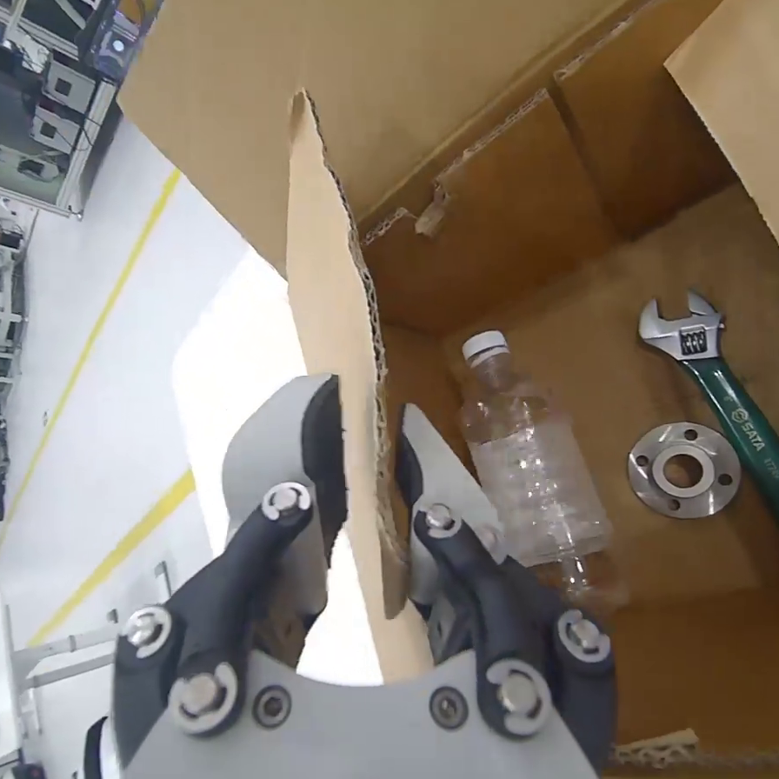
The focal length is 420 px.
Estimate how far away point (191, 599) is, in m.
0.074
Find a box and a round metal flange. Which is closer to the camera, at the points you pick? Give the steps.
Box: pixel (451, 147), depth ≈ 18.4 cm
Round metal flange: pixel (690, 440), depth ≈ 23.8 cm
Depths: 18.4 < 23.8
Answer: box
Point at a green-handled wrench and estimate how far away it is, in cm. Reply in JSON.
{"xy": [690, 338], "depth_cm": 23.6}
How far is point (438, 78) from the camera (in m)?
0.169
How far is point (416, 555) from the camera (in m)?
0.089
